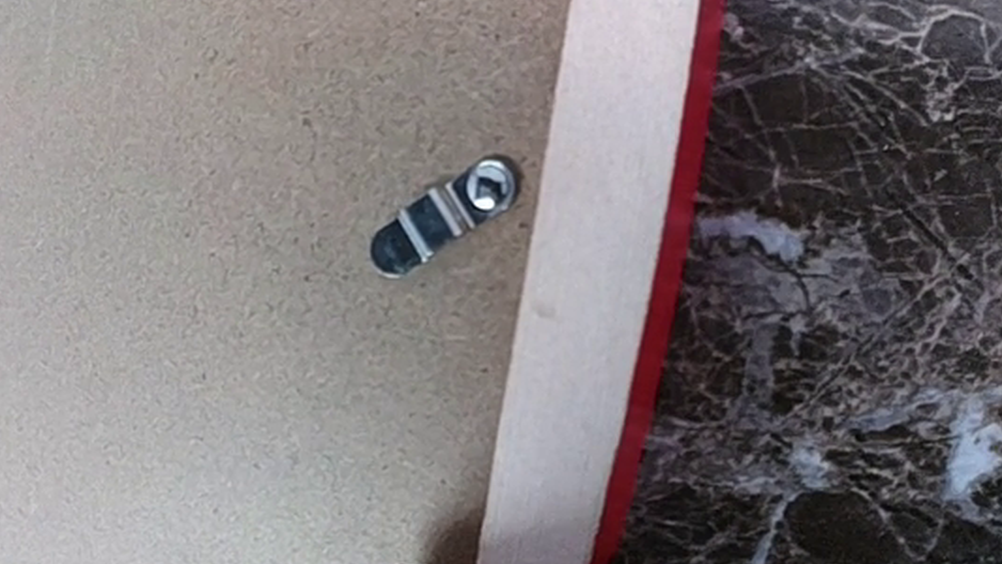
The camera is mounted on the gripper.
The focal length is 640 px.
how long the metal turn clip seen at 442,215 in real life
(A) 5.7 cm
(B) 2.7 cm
B

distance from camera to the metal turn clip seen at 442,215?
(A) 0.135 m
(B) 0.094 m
B

